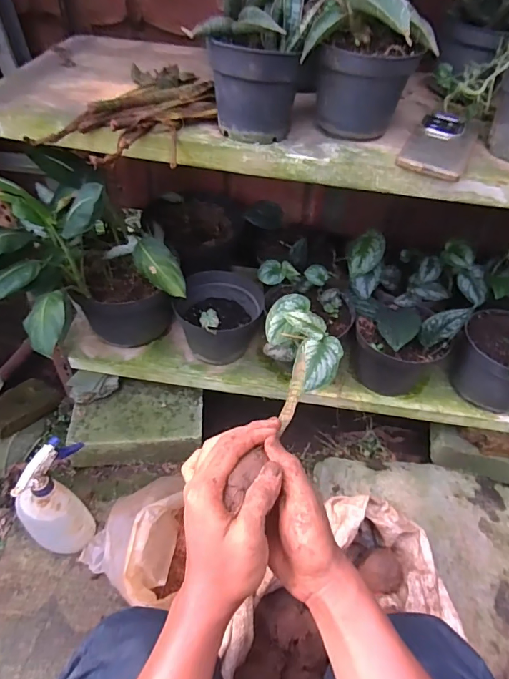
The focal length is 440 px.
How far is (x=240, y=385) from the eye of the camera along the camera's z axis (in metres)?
0.874

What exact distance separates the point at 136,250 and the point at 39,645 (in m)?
0.649

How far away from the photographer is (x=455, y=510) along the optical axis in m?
0.851

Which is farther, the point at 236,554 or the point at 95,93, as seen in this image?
the point at 95,93

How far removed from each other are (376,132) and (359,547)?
641mm

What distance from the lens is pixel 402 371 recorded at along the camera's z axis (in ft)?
2.606

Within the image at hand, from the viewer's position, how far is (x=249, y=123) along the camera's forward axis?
20.79 inches

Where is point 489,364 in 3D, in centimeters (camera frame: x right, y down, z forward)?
(40.4, 4.4, 75.0)

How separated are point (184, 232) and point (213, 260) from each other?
8.6 cm

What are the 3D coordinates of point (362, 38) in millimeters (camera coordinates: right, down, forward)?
(120, -331, 495)

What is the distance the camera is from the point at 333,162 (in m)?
0.536

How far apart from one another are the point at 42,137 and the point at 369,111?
0.399 meters

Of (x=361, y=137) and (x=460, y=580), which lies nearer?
(x=361, y=137)

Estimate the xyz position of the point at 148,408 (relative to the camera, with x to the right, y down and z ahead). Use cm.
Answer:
(-22.1, 14.4, 90.0)

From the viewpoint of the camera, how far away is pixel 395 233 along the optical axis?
1.106 m

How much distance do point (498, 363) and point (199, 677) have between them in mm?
673

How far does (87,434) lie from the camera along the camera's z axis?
844mm

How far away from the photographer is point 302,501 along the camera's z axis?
1.127ft

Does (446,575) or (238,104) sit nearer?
(238,104)

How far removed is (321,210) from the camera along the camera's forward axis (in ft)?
3.653

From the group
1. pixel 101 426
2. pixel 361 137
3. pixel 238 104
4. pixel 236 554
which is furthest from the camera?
pixel 101 426

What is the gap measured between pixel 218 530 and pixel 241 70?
0.465 meters

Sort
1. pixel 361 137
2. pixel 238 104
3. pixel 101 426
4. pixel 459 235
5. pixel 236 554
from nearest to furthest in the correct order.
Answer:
pixel 236 554, pixel 238 104, pixel 361 137, pixel 101 426, pixel 459 235
